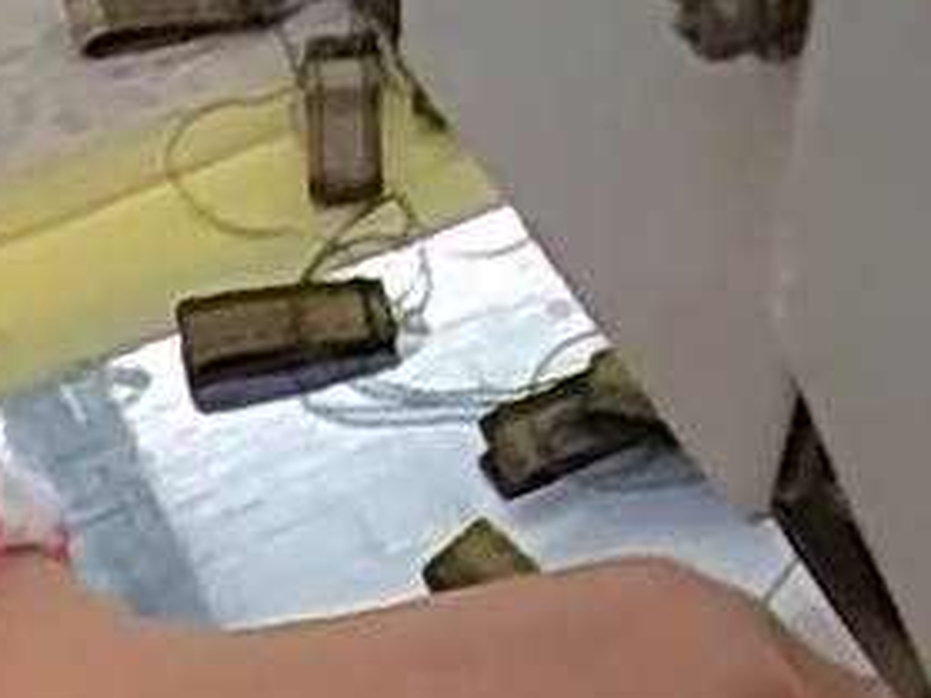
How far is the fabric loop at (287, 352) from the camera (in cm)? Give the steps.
Opposite edges: (181, 359), (397, 322)
True size: about 2.6 cm
Size in pixels = sqrt((397 - 181)^2 + (359 - 322)^2) = 219 px
Focal length: about 2340 px
Depth = focal length * true size / size in pixels = 2340 * 2.6 / 219 = 27.8 cm
